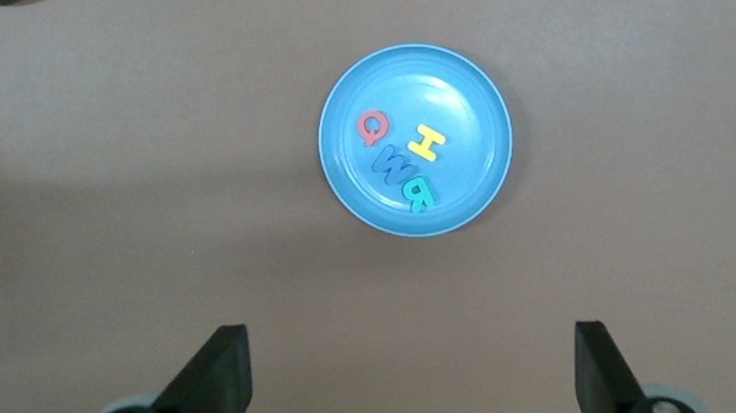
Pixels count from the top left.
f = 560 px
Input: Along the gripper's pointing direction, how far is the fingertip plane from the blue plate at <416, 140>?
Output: 421 mm.
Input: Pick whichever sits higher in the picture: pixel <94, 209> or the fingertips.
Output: Pixel <94, 209>.
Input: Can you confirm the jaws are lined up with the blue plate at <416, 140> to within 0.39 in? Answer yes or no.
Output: No.
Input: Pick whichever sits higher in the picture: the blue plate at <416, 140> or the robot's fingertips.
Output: The blue plate at <416, 140>.
